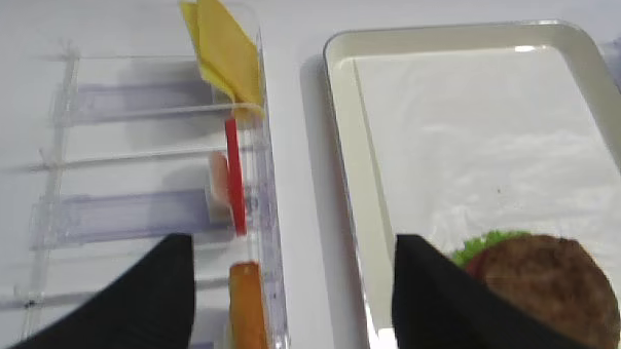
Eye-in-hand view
Q: Suppose a fan blew on the tray at pixel x=475, y=129 from the side that faces the centre of the picture. Which way would it get pushed, left or right?
A: right
Q: Would pushing the patty at pixel x=542, y=273 toward the gripper mean moving it rightward in the camera's view?
A: no
Q: If the tray at pixel x=475, y=129 must leave the photo by the nearest side, which way does it travel, left or right?
A: right
Q: Where should a robot be, left or right of the patty at pixel x=542, y=273, to pull it away from the side edge of the picture it's nearest?
A: left
